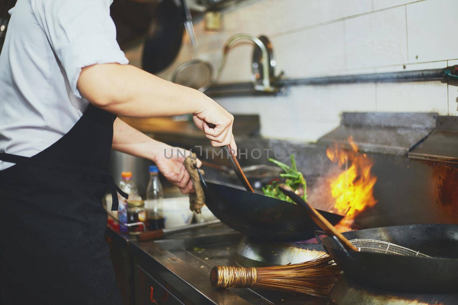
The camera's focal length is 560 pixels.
[request] What's your best estimate of how long the bamboo wok brush is? Measure in meters. Just the number.
[reply] 0.3
[request] narrower than 0.1 meters, the clear glass bottle located at x=155, y=200? (yes/no)
[reply] yes
